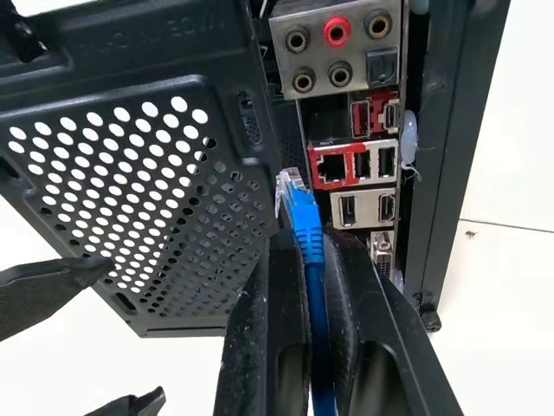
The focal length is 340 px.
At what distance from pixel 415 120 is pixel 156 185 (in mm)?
101

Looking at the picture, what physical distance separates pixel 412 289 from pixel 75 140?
17.0 centimetres

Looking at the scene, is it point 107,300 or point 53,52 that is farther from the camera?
point 107,300

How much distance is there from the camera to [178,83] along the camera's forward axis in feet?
0.357

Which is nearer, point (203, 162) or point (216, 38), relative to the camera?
point (216, 38)

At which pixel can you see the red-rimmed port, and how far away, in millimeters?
(329, 167), 135 millimeters

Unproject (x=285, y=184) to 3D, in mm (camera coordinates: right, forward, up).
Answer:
(5, 121, 8)

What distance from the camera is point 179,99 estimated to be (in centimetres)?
11.2

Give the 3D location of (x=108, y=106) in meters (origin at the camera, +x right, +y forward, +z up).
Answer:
(-0.055, 0.115, 0.034)

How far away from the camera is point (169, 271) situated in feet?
0.589

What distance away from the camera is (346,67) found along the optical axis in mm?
104

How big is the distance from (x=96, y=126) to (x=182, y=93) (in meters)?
0.035

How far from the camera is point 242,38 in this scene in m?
0.099

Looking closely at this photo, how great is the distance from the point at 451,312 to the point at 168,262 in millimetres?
166

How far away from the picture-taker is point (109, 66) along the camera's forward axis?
106mm

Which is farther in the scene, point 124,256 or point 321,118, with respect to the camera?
point 124,256

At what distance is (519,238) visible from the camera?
0.742 feet

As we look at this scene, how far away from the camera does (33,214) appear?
152 mm

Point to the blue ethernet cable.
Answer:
(305, 227)
